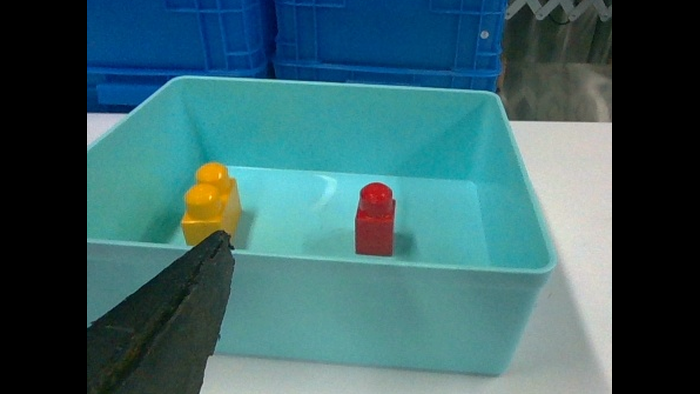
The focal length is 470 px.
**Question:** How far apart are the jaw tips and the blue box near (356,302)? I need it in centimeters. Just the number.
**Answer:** 17.3

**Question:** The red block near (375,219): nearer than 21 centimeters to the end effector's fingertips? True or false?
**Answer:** False.

